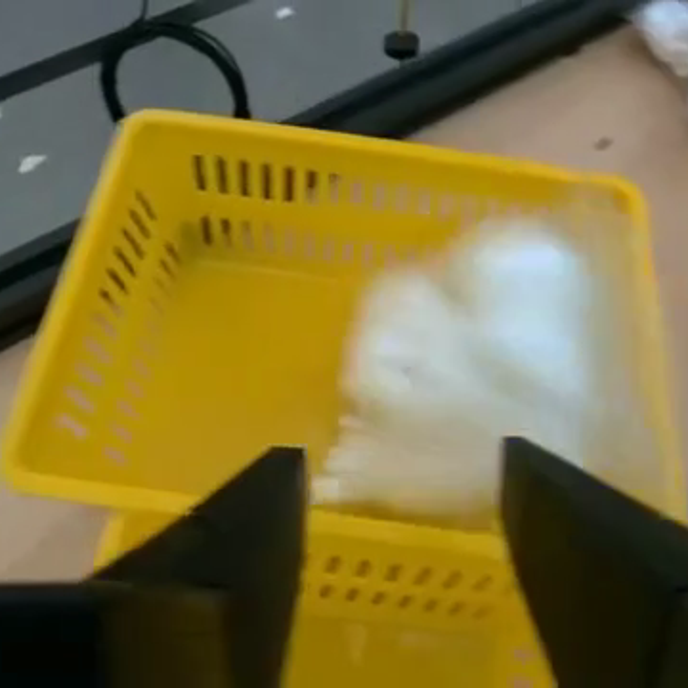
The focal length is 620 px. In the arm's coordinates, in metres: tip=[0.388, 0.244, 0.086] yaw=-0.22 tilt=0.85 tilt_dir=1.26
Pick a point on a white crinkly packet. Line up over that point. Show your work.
White crinkly packet: pixel (494, 364)
Going straight down, the gripper lands at: (348, 549)
Error right in the picture ≈ 0.033 m
Error up in the picture ≈ 0.039 m
Picture right, in the arm's axes = (cos(yaw), sin(yaw)) = (cos(-0.22), sin(-0.22)) = (0.976, -0.218)
Picture up, in the arm's axes = (-sin(yaw), cos(yaw)) = (0.218, 0.976)
Move = error right × picture right + error up × picture up = 0.033 × (0.976, -0.218) + 0.039 × (0.218, 0.976) = (0.041, 0.031) m
New position = tip + move = (0.388, 0.244) + (0.041, 0.031) = (0.429, 0.275) m
Length of the move = √(0.041² + 0.031²) = 0.051 m
Lined up before the move (within 0.02 m)? 0.051 ≥ 0.02, so no
